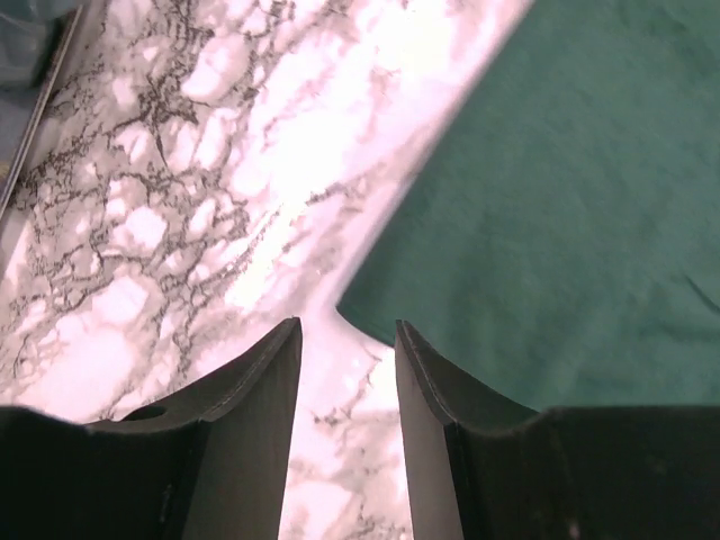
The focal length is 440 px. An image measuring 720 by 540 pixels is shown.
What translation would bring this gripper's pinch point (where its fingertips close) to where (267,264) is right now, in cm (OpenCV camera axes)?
(-4.6, -2.4, 9.1)

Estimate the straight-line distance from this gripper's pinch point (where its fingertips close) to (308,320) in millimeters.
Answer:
102

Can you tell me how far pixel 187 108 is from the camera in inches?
8.72

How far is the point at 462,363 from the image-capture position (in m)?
0.254

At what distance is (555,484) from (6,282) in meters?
0.298

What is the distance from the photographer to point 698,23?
0.698 feet

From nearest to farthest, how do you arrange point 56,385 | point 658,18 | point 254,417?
point 254,417 → point 658,18 → point 56,385

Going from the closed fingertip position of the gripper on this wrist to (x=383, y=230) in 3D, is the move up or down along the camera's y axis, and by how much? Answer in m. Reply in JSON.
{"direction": "up", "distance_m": 0.043}

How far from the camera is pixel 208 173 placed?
22.9cm

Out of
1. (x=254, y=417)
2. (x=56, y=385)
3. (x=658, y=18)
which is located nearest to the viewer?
(x=254, y=417)

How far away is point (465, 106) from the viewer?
0.728 ft

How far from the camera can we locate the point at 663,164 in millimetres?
229

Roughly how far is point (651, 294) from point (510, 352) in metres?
0.085

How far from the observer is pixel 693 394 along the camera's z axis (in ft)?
0.855

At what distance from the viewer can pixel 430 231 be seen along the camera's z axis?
0.775ft

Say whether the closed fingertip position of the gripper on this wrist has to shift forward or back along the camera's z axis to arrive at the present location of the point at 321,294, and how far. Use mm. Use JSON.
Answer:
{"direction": "forward", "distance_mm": 96}

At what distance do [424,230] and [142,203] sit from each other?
0.495ft

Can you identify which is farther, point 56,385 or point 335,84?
point 56,385

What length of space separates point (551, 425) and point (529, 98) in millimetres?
224

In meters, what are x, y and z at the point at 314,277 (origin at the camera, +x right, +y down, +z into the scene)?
(-0.027, 0.001, 0.242)

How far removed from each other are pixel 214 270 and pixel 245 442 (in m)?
0.172

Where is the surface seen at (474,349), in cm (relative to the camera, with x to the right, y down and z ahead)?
(6.4, 4.2, 25.2)

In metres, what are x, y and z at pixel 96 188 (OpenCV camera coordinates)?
(-0.141, -0.046, 0.230)

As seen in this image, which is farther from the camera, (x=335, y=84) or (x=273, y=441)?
(x=335, y=84)

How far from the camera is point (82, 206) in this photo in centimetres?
23.2

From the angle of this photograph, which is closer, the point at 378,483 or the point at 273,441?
the point at 273,441

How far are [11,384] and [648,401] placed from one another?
1.240 ft
